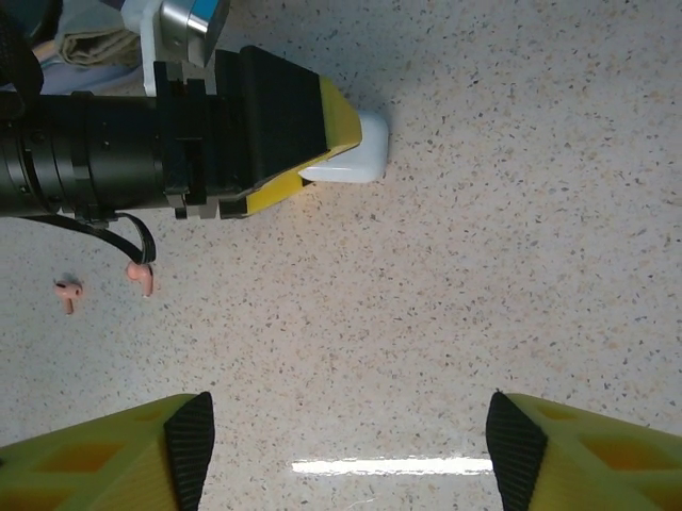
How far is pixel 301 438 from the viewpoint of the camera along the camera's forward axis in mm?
298

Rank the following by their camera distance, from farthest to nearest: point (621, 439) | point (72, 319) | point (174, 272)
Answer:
point (72, 319) > point (174, 272) > point (621, 439)

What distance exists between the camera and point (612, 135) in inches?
8.86

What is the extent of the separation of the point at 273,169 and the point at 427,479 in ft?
0.71

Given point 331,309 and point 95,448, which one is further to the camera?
point 331,309

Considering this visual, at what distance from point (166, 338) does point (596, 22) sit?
1.188 feet

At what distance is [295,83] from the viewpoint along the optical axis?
0.605ft

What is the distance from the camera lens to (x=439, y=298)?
261 mm

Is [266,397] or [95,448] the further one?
[266,397]

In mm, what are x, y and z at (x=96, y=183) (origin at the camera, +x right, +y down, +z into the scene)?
(-102, -32, 172)

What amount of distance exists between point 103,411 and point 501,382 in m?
0.34

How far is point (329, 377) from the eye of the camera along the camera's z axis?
289 mm

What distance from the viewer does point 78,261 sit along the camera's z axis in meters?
0.38

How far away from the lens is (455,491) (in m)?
0.26

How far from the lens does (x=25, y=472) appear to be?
0.198 feet

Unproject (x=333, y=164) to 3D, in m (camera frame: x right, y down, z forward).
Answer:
(-0.006, -0.059, 0.257)

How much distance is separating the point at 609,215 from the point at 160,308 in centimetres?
32.4
